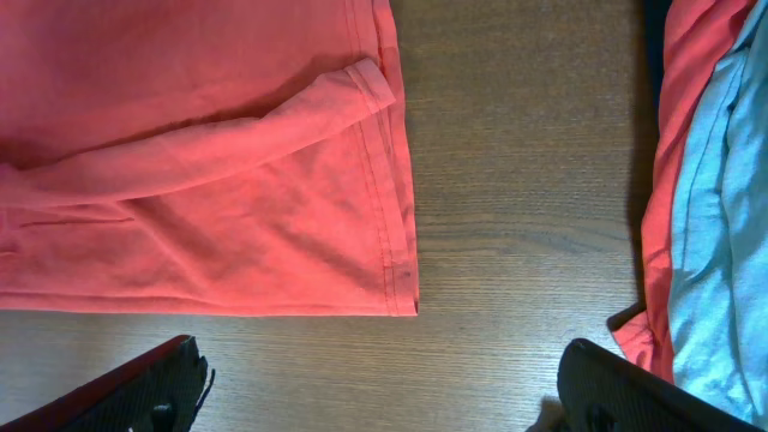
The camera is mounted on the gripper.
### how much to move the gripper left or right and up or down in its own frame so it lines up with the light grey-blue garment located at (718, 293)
It's 189 millimetres right and 59 millimetres down.

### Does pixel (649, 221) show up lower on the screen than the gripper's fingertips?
No.

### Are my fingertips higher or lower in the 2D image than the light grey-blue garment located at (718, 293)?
The fingertips are lower in the 2D image.

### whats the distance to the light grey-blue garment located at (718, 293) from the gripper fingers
Distance is 226 millimetres.

